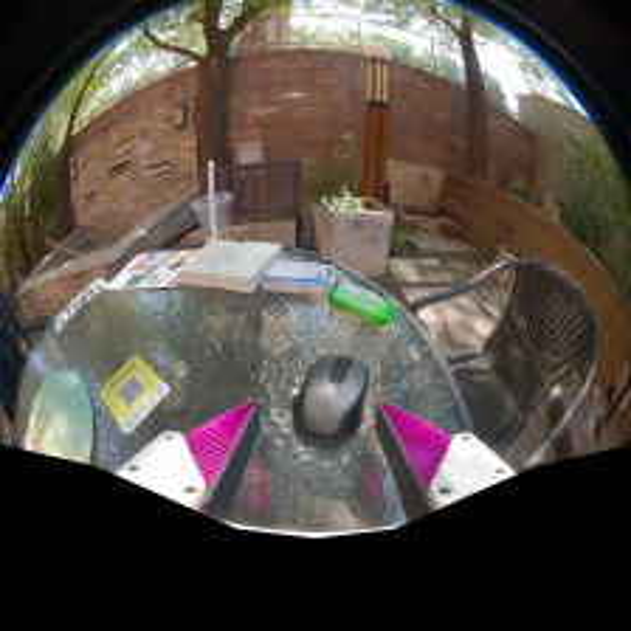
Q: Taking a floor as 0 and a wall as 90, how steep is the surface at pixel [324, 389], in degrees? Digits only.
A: 7
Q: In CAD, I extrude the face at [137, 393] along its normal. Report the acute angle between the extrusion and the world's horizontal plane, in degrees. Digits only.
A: 89
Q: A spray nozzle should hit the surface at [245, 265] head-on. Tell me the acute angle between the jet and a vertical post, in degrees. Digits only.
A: 1
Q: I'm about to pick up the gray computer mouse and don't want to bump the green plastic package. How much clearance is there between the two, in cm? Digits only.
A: 9.1
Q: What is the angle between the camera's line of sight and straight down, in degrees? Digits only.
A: 49
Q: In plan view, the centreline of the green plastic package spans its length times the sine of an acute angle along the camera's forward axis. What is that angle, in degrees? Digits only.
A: 33
